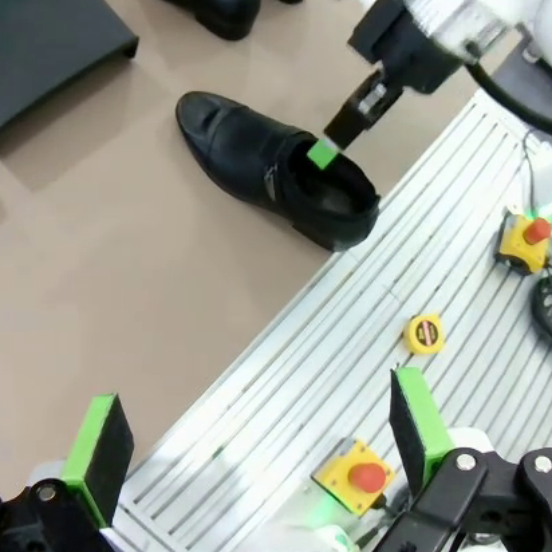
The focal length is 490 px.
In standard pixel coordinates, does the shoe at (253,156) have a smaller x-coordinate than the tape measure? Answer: yes
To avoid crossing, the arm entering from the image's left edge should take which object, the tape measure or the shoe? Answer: the shoe
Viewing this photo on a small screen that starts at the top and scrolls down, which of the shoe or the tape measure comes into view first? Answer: the shoe
